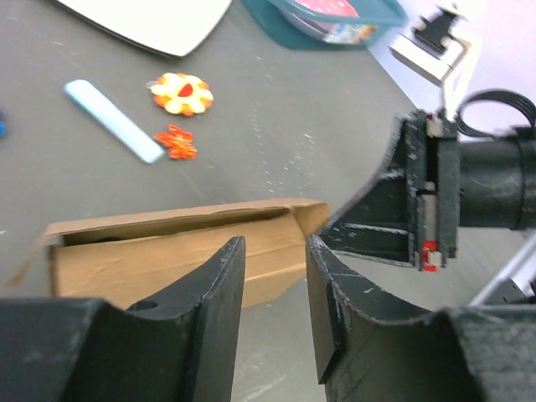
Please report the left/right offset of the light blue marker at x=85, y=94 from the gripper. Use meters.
0.200 meters to the left.
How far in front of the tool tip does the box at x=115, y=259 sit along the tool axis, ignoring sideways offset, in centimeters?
About 2.2 centimeters along the axis.
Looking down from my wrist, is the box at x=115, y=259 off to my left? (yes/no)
Yes
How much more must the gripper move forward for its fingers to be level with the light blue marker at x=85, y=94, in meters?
Something like 0.222 meters.
